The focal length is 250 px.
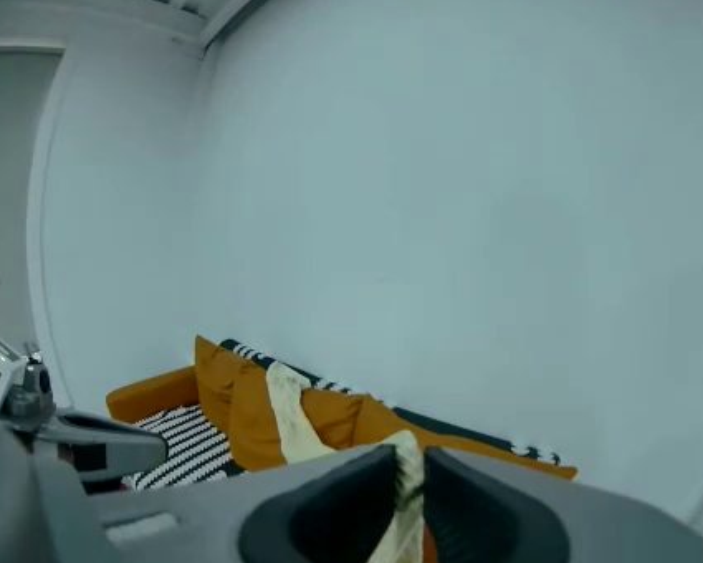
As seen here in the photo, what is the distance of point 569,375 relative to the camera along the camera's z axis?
386 mm

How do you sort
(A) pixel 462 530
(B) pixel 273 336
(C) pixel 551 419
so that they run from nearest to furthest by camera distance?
(A) pixel 462 530 → (C) pixel 551 419 → (B) pixel 273 336

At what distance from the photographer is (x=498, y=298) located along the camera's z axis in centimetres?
49.6

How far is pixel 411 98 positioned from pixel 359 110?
17.7 centimetres

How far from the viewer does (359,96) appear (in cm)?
73.8

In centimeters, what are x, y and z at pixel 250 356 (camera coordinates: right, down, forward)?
(-46.5, 32.4, 109.8)

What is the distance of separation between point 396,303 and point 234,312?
92.9 cm

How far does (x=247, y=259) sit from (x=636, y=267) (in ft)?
4.336

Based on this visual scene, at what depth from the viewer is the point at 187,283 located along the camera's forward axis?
1.634 meters

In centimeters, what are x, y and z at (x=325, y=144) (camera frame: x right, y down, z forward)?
(-10.1, -45.9, 83.0)

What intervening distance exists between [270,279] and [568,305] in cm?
100.4

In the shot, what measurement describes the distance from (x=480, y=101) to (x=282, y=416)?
3.194 ft

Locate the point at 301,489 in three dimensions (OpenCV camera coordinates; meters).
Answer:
(-0.018, 0.061, 0.061)

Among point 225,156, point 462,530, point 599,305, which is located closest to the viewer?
point 462,530

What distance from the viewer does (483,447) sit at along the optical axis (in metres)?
0.411

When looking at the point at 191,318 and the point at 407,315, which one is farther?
the point at 191,318

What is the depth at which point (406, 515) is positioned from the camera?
84 mm

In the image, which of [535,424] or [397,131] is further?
[397,131]

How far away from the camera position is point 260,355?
1091 millimetres

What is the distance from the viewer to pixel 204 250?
1.445 meters

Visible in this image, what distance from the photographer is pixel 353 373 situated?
77.5 centimetres

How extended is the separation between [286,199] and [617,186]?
3.245 feet

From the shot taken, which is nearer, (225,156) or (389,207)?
(389,207)
